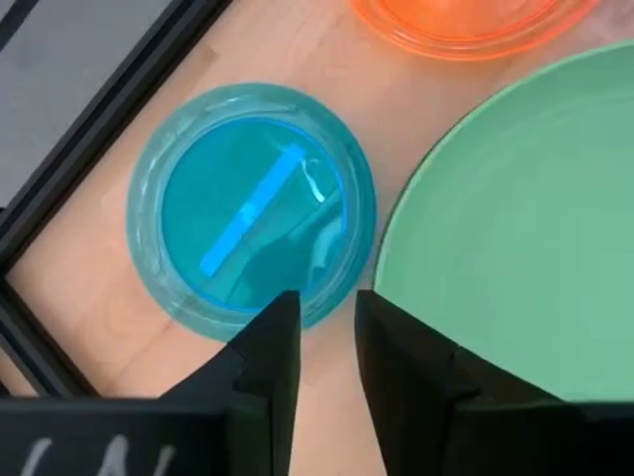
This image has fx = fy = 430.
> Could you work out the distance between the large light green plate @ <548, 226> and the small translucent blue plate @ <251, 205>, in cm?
16.8 centimetres
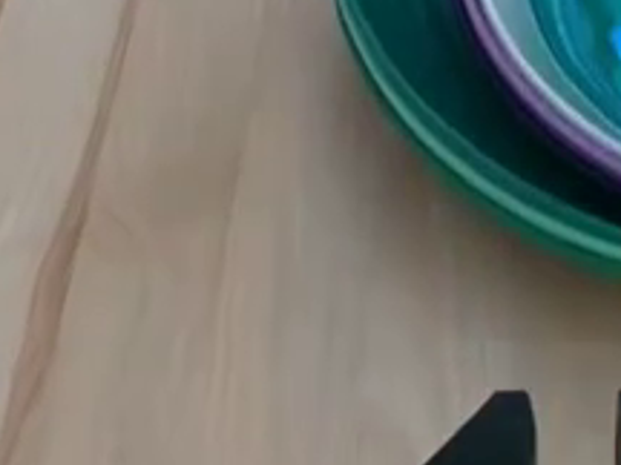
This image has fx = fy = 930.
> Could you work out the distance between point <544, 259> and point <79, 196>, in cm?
15.5 centimetres
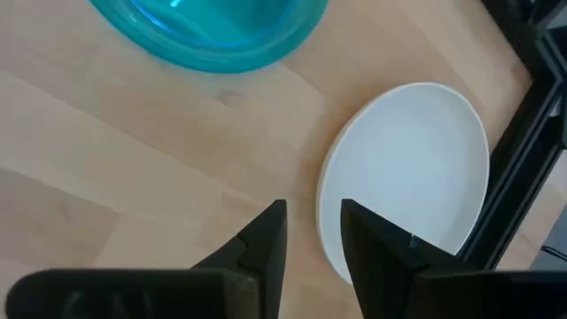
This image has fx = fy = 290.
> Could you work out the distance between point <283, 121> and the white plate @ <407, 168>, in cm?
13.9 centimetres
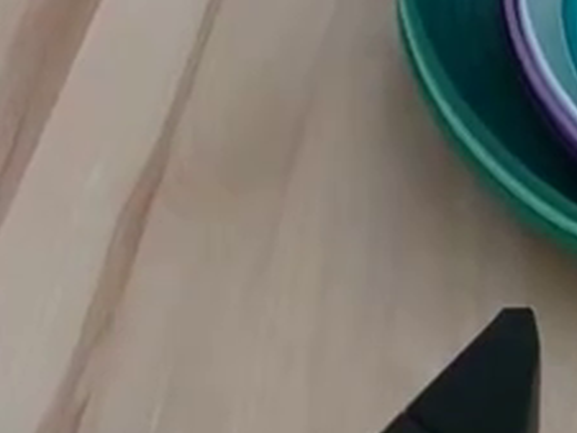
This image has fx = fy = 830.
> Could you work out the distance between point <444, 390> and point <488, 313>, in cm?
22.8 centimetres
